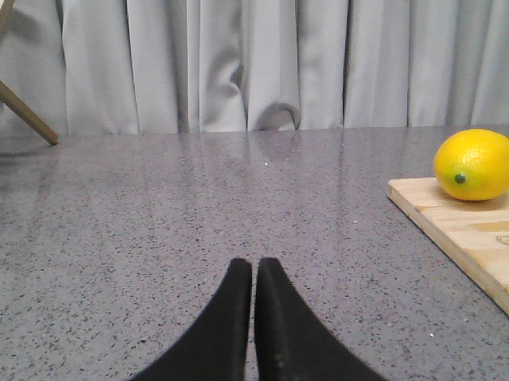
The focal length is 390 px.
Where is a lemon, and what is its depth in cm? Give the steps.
Position in the image: (471, 163)
Edges: (471, 129), (471, 200)
Span in the image = 200 - 129 = 71 px
True span: about 6.4 cm
Distance = focal length * true span / span in the image = 390 * 6.4 / 71 = 35.2 cm
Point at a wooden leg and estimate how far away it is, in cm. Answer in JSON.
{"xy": [9, 98], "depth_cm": 56.2}
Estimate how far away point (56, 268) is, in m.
0.307
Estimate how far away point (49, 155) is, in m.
0.611
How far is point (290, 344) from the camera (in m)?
0.072
